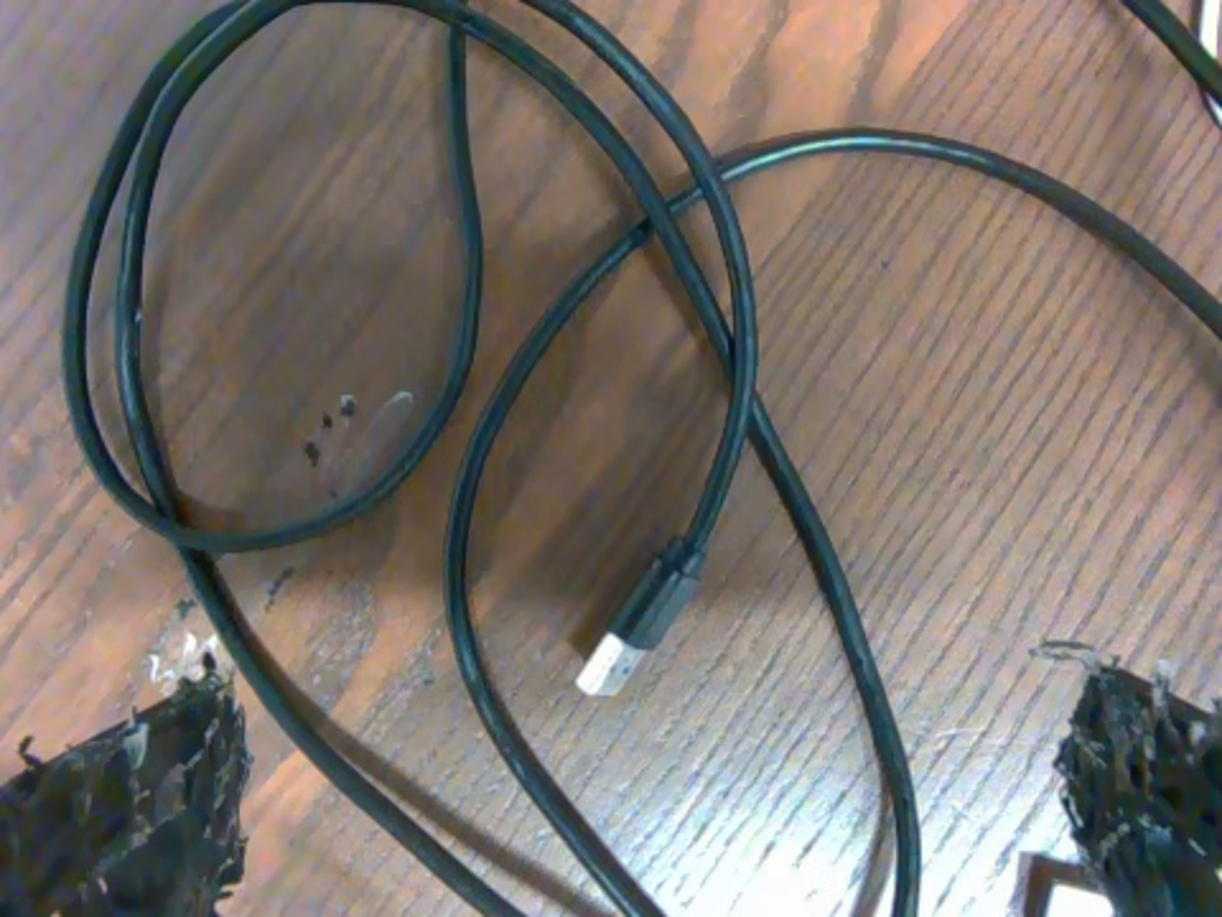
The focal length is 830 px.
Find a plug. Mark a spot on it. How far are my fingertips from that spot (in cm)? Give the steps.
Where the fingertips would meet: at (637, 758), depth ≈ 9.5 cm
Plug: at (665, 589), depth ≈ 16.1 cm
Forward = object depth − fingertip depth = 16.1 − 9.5 = 6.6 cm
Right of the fingertips ≈ 0.5 cm
Down from the fingertips ≈ -0.9 cm
Straight-line distance = √(forward² + right² + down²) = √(6.6² + 0.5² + (-0.9)²) = 6.7 cm
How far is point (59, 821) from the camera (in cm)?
7.0
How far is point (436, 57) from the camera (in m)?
0.19
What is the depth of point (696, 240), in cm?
18.1
